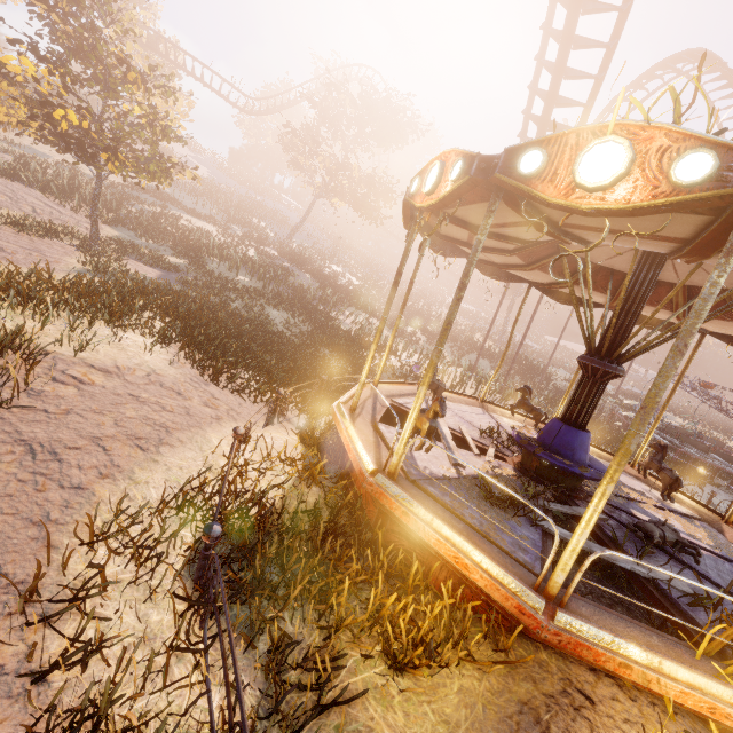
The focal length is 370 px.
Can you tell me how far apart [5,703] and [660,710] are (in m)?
4.74

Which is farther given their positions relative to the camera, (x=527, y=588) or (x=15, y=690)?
(x=527, y=588)

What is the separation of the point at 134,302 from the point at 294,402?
14.1 feet

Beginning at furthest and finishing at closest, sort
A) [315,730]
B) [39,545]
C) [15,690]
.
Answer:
[39,545] > [315,730] > [15,690]

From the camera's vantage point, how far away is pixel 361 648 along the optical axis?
3.37 metres

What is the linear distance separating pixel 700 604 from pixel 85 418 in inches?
282

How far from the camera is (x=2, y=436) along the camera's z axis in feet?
11.7

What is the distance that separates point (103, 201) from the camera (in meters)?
19.3

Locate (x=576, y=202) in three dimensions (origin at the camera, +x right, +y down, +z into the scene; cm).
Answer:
(170, -133, 296)

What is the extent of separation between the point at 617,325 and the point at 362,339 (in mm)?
12140

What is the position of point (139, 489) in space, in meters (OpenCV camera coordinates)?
(-2.44, 1.32, 3.94)

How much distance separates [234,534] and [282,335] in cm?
842

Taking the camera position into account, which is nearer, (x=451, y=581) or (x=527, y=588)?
(x=527, y=588)

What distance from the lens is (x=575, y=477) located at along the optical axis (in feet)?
19.7

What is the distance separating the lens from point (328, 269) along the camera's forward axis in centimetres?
3569

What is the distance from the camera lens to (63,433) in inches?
156

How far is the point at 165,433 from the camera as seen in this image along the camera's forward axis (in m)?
4.83

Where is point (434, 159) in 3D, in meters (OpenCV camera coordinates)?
(0.86, -2.60, 4.61)

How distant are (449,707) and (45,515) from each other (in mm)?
3718

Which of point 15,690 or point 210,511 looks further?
point 210,511

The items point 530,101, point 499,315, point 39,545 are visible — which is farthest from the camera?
point 499,315

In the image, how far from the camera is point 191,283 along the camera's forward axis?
13.3m

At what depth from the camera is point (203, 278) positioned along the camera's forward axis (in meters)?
15.4
